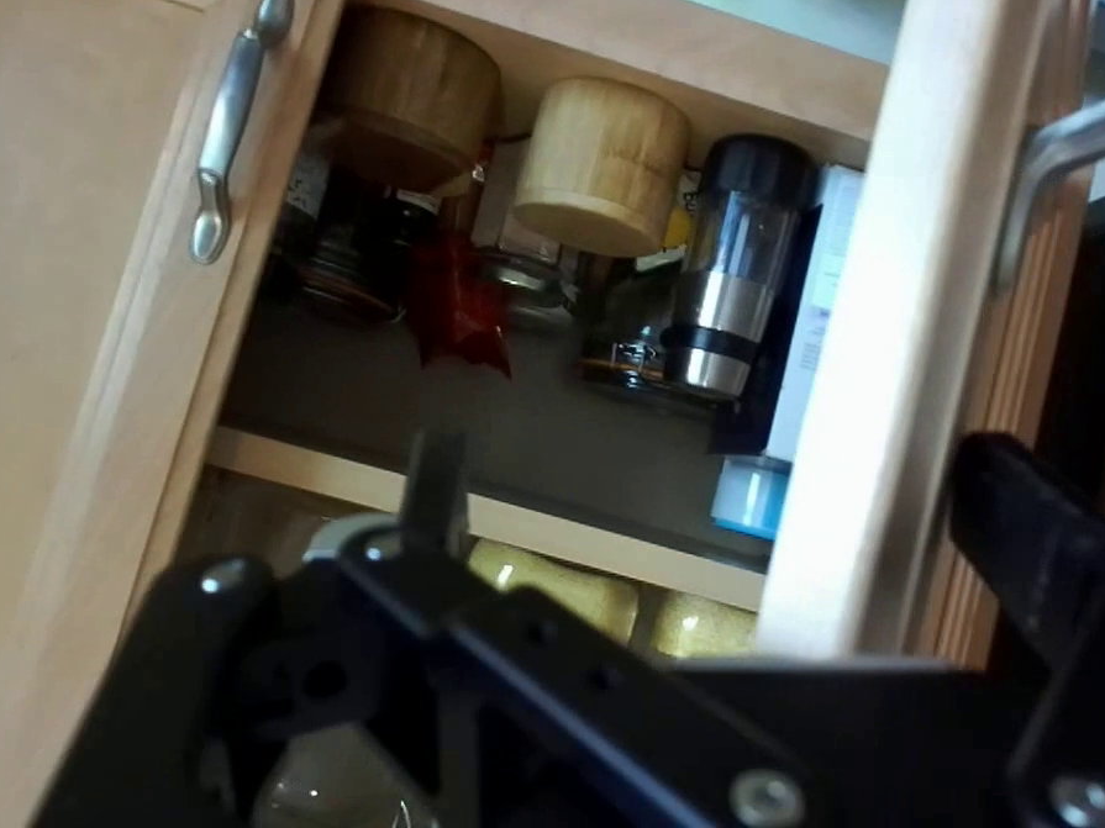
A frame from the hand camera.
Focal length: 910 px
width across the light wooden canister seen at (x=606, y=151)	0.082 m.
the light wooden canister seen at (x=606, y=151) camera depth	0.473 m.
